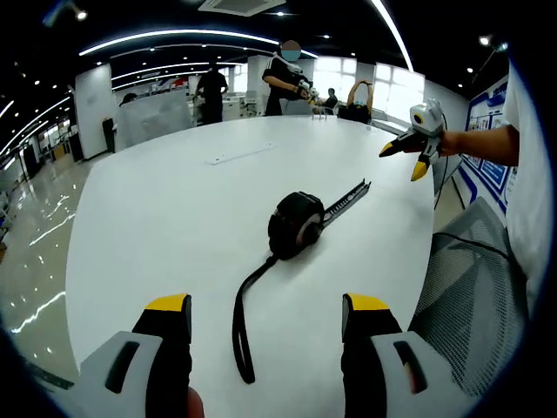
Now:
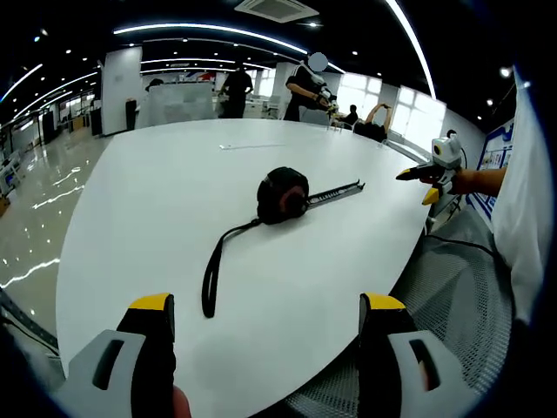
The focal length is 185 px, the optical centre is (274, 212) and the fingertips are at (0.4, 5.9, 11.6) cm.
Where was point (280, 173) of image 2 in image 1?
[293, 203]
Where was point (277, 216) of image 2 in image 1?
[294, 250]
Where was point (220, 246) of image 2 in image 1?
[240, 301]
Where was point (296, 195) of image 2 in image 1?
[312, 225]
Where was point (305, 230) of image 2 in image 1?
[324, 256]
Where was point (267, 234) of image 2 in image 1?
[286, 272]
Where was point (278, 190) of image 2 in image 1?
[293, 224]
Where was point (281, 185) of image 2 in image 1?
[296, 217]
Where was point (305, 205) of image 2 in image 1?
[321, 229]
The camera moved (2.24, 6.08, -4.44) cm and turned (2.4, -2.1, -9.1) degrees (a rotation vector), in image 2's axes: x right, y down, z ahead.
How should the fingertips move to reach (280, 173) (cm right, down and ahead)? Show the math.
Same point in image 1: (293, 203)
Lens distortion: small
With the camera's turn undone = (293, 203) rotated by (-2.4, 2.1, 9.1) degrees = (300, 214)
Parallax in y = 214 - 173 = 41 px
Pixels from centre = 214 - 212 = 2 px
Depth = (focal length * move down - pixels from centre * move ahead) / parallax = (185 * 6.08 - 2 * (-4.44)) / 41 = (1124.8 - (-8.88)) / 41 = 1133.68 / 41 = 27.7 cm
Right of the camera = (x - centre x) * depth / focal length = (280 - 274) * 27.7 / 185 = 0.9 cm
Down from the camera = (y - centre y) * depth / focal length = (173 - 212) * 27.7 / 185 = -5.8 cm
Offset = (right, down, depth) - fingertips = (0.9, -5.8, 27.7) - (0.4, 5.9, 11.6) = (0.5, -11.7, 16.1) cm
If I closed now, would that point be between the fingertips? no
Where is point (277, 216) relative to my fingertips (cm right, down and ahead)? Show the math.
Same point in image 1: (294, 250)
Lens distortion: small
With the camera's turn undone = (294, 250) rotated by (-2.4, 2.1, 9.1) degrees = (294, 262)
Parallax in y = 262 - 216 = 46 px
Pixels from centre = 262 - 212 = 50 px
Depth = (focal length * move down - pixels from centre * move ahead) / parallax = (185 * 6.08 - 50 * (-4.44)) / 46 = (1124.8 - (-222)) / 46 = 1346.8 / 46 = 29.3 cm
Right of the camera = (x - centre x) * depth / focal length = (277 - 274) * 29.3 / 185 = 0.5 cm
Down from the camera = (y - centre y) * depth / focal length = (216 - 212) * 29.3 / 185 = 0.6 cm
Offset = (right, down, depth) - fingertips = (0.5, 0.6, 29.3) - (0.4, 5.9, 11.6) = (0.1, -5.3, 17.7) cm
If I closed now, would that point be between the fingertips? no
